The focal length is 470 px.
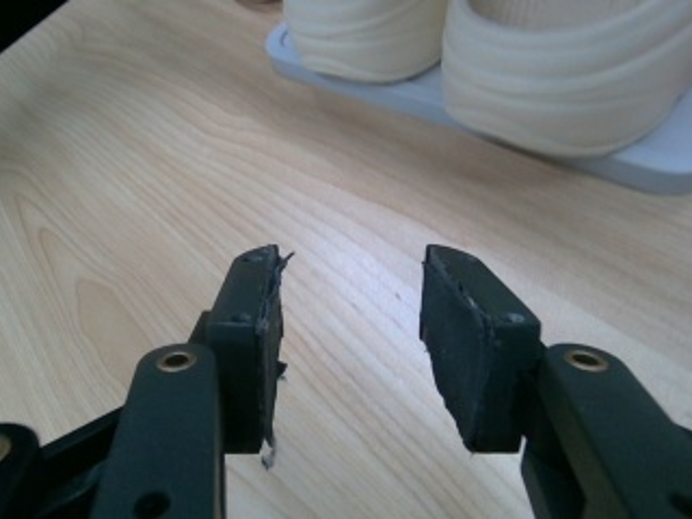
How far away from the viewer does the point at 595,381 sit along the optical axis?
0.218 ft

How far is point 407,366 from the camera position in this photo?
172 mm

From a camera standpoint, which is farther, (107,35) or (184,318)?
(107,35)

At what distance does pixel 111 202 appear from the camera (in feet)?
0.866

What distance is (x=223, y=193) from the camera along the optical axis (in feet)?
0.798

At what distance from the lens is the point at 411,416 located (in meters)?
0.163

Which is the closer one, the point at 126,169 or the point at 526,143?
the point at 526,143

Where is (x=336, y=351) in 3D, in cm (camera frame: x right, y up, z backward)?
(-0.4, -3.6, -18.2)

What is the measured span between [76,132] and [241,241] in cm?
18.0

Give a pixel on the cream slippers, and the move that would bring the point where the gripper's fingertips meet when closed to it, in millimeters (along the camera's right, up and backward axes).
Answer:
(517,55), offset (54, 72, -42)

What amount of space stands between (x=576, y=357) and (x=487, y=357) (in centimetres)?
1.3

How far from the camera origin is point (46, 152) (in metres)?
0.311

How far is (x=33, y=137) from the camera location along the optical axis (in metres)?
0.325

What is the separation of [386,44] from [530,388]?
18.0cm

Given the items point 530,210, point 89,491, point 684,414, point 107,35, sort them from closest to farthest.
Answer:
point 89,491 → point 684,414 → point 530,210 → point 107,35

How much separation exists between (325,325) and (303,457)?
0.050 meters

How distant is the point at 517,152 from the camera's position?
0.684 feet

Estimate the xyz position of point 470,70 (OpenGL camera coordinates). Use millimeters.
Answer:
(44, 67, -170)
